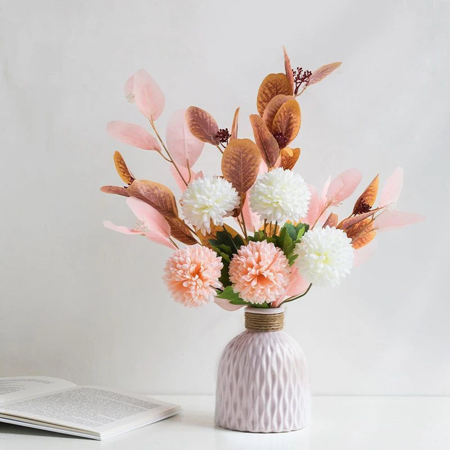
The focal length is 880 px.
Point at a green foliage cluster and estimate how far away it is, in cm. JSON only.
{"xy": [237, 242], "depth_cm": 124.4}
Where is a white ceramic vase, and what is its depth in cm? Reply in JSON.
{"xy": [262, 380], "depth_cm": 121.4}
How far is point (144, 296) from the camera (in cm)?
149.1
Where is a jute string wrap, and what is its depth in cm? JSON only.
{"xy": [264, 322], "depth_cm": 124.9}
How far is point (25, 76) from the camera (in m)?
1.498
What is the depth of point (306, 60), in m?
1.483
